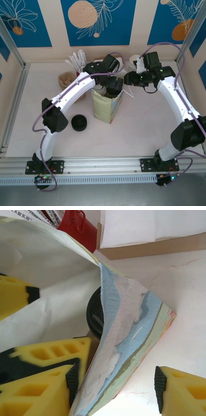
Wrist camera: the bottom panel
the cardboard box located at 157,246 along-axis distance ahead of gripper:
25.3 cm.
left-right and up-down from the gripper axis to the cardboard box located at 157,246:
Right: 7.4 cm, then up: 4.3 cm.
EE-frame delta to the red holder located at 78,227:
Left: 7.4 cm, then up: 7.5 cm, then forward: 29.8 cm.
